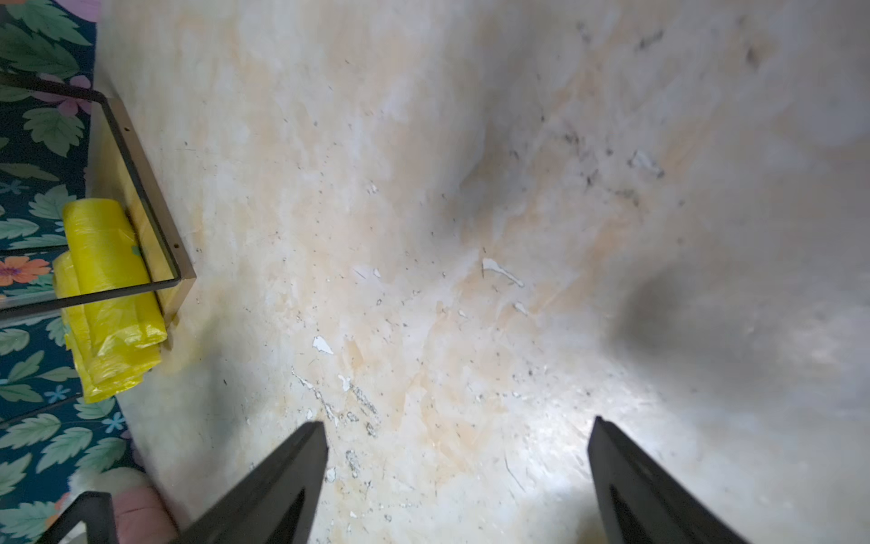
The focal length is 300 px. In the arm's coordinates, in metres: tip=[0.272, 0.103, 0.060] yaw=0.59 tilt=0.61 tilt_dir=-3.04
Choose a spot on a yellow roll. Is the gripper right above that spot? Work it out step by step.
Yellow roll: at (125, 322)
Where the gripper would land: (511, 364)
Offset right in the image ≈ -0.384 m
Offset up in the image ≈ -0.044 m (as if seen from straight overhead; perspective puts the point's pixel above the landing spot)
Image right, in the arm's axes = (cos(yaw), sin(yaw)) = (cos(0.59), sin(0.59)) = (0.831, 0.556)
Image up, in the arm's axes = (-sin(yaw), cos(yaw)) = (-0.556, 0.831)
Move = offset right × image right + offset up × image up = -0.384 × (0.831, 0.556) + (-0.044) × (-0.556, 0.831) = (-0.295, -0.250) m
New position = tip + move = (0.272, 0.103) + (-0.295, -0.250) = (-0.023, -0.147) m
Distance to move = √((-0.295)² + (-0.250)²) = 0.387 m
Lined up (within 0.02 m)? 0.387 ≥ 0.02, so no
